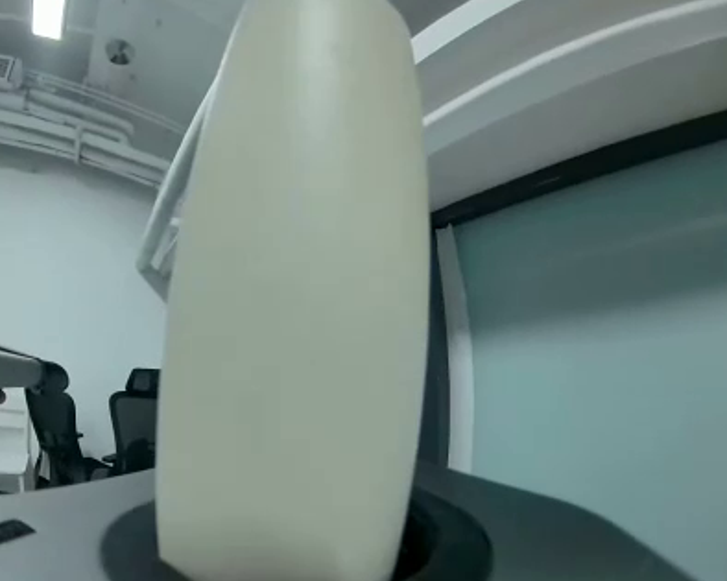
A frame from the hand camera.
Operator: Not the pixel distance, the real one: how far is the surface at column 550, row 297 from the surface at column 61, row 240 in cm?
Robot: 271.0 centimeters
Operator: how far past the surface at column 458, row 120 is the surface at column 61, row 240, depth-wise
Measure in cm.
Robot: 50.4 centimeters
Operator: Next: the surface at column 440, row 323 or the surface at column 161, row 154, which is closer to the camera?
Robot: The surface at column 440, row 323
